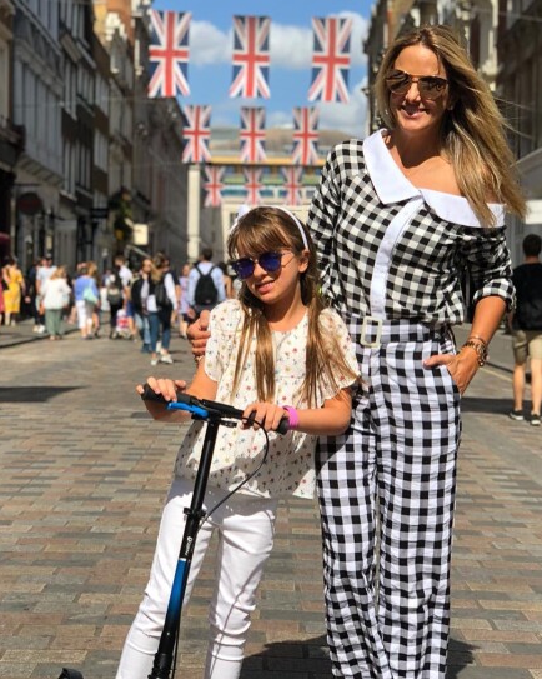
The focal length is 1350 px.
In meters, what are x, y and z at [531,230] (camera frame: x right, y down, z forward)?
(7.62, -3.18, 39.54)

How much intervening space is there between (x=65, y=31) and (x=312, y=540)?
51068 millimetres

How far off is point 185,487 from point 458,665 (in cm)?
179

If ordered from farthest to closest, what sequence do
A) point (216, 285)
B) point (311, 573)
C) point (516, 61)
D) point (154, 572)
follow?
point (516, 61)
point (216, 285)
point (311, 573)
point (154, 572)

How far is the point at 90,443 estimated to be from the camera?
1074 centimetres

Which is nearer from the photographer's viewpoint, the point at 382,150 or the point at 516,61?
the point at 382,150

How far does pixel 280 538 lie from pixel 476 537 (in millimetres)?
1029

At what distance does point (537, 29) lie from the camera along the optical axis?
38.8 m

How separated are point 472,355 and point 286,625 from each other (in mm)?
1910

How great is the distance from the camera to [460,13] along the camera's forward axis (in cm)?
5048

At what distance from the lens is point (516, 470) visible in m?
9.70

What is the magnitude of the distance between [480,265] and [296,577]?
2719 millimetres

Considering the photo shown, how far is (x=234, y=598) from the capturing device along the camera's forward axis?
10.9ft

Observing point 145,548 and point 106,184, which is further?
point 106,184

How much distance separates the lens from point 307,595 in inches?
218

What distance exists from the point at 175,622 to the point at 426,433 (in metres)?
0.81

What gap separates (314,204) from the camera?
3.57m

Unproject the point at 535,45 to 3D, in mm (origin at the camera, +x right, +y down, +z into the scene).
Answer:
(7645, -8493, 39161)

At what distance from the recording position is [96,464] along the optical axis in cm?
952

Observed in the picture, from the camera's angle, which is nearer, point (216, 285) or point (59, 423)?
point (59, 423)

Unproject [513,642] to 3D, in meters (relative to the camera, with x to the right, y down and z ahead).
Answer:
(0.89, 1.10, 4.91)

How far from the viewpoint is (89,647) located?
4675mm

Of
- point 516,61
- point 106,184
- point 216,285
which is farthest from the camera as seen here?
point 106,184
